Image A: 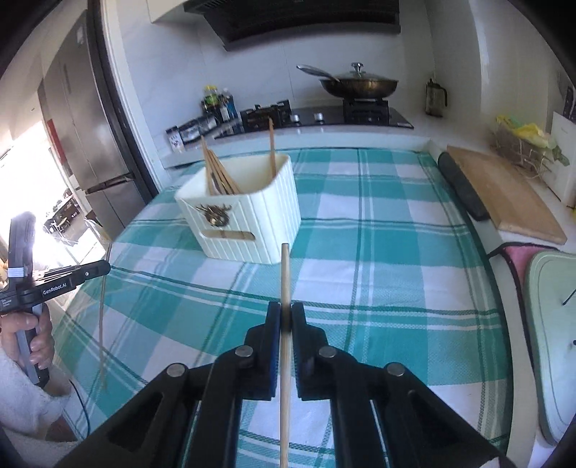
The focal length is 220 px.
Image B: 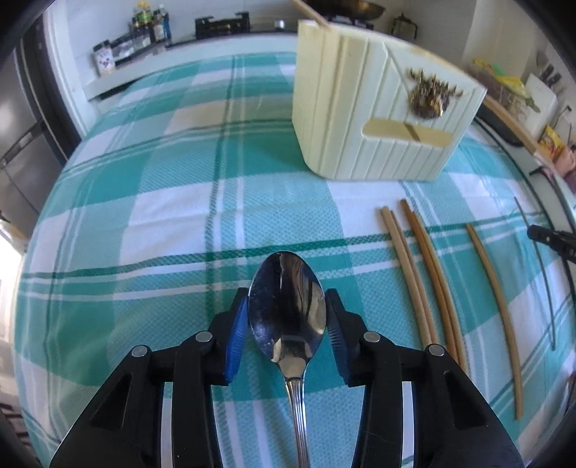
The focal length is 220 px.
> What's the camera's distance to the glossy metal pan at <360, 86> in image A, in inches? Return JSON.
{"answer_in": 23.1}
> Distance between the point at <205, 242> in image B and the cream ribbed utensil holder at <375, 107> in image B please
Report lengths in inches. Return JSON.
{"answer_in": 6.1}
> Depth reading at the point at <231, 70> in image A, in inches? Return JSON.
{"answer_in": 36.7}
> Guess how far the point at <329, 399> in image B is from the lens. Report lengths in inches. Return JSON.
{"answer_in": 4.1}
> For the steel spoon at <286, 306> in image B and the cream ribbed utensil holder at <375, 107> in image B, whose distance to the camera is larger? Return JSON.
{"answer": "cream ribbed utensil holder"}
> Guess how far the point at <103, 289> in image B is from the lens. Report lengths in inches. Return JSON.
{"answer_in": 5.0}
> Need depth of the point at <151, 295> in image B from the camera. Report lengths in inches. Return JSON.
{"answer_in": 5.1}
